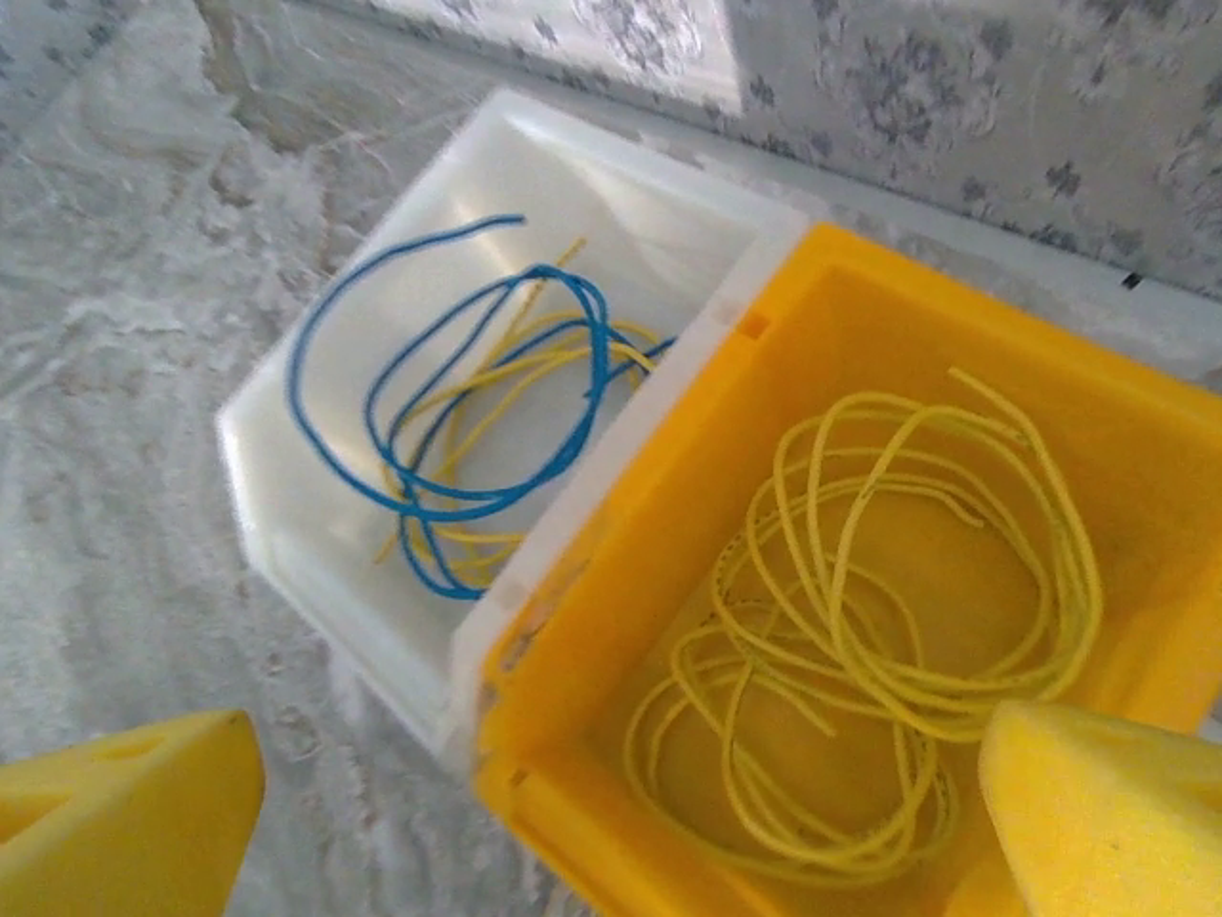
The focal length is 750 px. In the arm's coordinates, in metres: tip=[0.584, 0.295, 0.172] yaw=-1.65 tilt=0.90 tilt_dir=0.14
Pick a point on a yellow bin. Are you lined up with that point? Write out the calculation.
Yellow bin: at (850, 319)
Going straight down, the gripper lands at: (737, 770)
Offset right in the image ≈ 0.044 m
Offset up in the image ≈ 0.109 m
Image right, in the arm's axes = (cos(yaw), sin(yaw)) = (cos(-1.65), sin(-1.65)) = (-0.079, -0.997)
Image up, in the arm's axes = (-sin(yaw), cos(yaw)) = (0.997, -0.079)
Move = offset right × image right + offset up × image up = 0.044 × (-0.079, -0.997) + 0.109 × (0.997, -0.079) = (0.105, -0.052) m
Goal = tip + move = (0.584, 0.295) + (0.105, -0.052) = (0.689, 0.243) m
Distance to move = √(0.105² + (-0.052)²) = 0.117 m
Lined up (within 0.02 m)? 0.117 ≥ 0.02, so no
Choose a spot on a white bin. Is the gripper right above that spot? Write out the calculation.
White bin: at (684, 247)
Going straight down, the gripper lands at: (737, 770)
Offset right in the image ≈ -0.001 m
Offset up in the image ≈ 0.147 m
Image right, in the arm's axes = (cos(yaw), sin(yaw)) = (cos(-1.65), sin(-1.65)) = (-0.079, -0.997)
Image up, in the arm's axes = (-sin(yaw), cos(yaw)) = (0.997, -0.079)
Move = offset right × image right + offset up × image up = -0.001 × (-0.079, -0.997) + 0.147 × (0.997, -0.079) = (0.147, -0.011) m
Goal = tip + move = (0.584, 0.295) + (0.147, -0.011) = (0.731, 0.284) m
Distance to move = √(0.147² + (-0.011)²) = 0.147 m
Lined up (within 0.02 m)? 0.147 ≥ 0.02, so no
